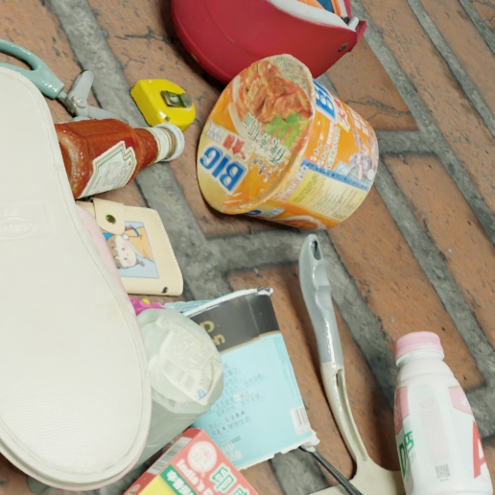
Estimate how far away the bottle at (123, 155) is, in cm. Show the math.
Endpoints: (64, 164), (183, 134)
True size ~ 10.1 cm
Size in the image = sqrt((183 - 64)**2 + (164 - 134)**2) = 123 px
Focal length ~ 880 px
Depth = focal length * true size / size in the image = 880 * 10.1 / 123 = 72.3 cm
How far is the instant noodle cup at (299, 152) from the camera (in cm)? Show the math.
Endpoints: (197, 145), (378, 145)
True size ~ 17.0 cm
Size in the image = 378 - 197 = 181 px
Depth = focal length * true size / size in the image = 880 * 17.0 / 181 = 82.7 cm
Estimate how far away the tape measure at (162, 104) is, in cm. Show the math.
Endpoints: (133, 99), (192, 99)
True size ~ 5.8 cm
Size in the image = 192 - 133 = 59 px
Depth = focal length * true size / size in the image = 880 * 5.8 / 59 = 86.5 cm
